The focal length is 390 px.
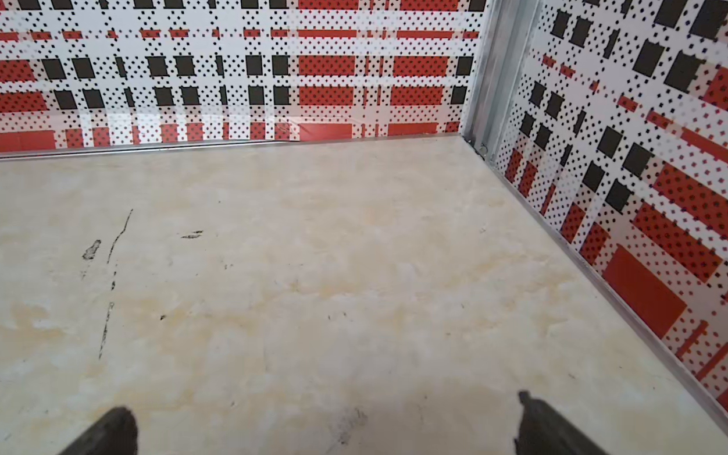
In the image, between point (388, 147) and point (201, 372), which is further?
point (388, 147)

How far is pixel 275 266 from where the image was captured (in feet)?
0.973

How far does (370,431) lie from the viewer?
210 millimetres

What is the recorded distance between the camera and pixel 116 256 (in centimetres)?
29.4

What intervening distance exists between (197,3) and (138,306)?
29.7cm

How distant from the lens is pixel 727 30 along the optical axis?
259mm

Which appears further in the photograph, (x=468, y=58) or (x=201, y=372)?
(x=468, y=58)

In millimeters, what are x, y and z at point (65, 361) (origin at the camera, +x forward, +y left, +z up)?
(225, 184, -77)

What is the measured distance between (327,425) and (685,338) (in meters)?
0.264

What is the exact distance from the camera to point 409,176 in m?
0.406

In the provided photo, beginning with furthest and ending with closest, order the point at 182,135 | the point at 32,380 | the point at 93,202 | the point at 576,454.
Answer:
the point at 182,135 → the point at 93,202 → the point at 32,380 → the point at 576,454

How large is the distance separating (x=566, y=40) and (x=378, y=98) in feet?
0.650

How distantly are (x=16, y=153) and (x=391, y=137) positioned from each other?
448 millimetres

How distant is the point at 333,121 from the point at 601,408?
372 mm

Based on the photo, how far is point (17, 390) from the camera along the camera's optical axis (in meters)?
0.209

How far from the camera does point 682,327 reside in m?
0.306

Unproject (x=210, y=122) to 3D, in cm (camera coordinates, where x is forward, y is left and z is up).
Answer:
(45.4, 18.7, 12.0)

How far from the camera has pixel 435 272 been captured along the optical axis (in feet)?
0.994

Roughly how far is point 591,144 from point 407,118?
0.208m

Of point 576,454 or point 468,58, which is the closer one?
point 576,454

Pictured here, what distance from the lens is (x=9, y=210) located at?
1.091 ft

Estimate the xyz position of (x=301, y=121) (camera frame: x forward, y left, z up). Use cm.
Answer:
(47.6, 7.9, 12.4)

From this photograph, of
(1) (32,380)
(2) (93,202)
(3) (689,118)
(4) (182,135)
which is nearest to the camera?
(1) (32,380)
